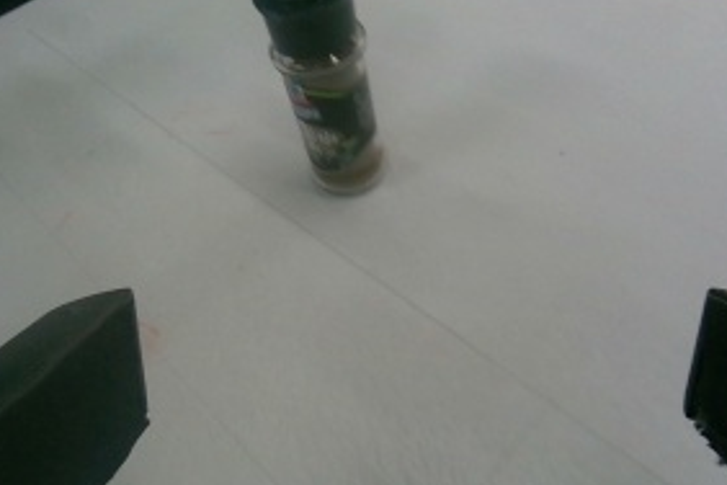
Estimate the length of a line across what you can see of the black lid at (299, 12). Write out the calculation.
Real size ~ 3.6 cm
Edge pixels: (264, 12), (354, 12)
Apparent size = 354 - 264 = 90 px
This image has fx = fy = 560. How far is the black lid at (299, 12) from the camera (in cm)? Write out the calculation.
Depth = focal length * real size / apparent size = 560 * 3.6 / 90 = 22.4 cm
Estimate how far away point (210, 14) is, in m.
0.429
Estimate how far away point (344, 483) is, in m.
0.208
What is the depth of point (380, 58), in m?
0.360
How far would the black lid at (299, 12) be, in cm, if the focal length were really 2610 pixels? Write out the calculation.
Depth = focal length * real size / apparent size = 2610 * 3.6 / 90 = 104.4 cm
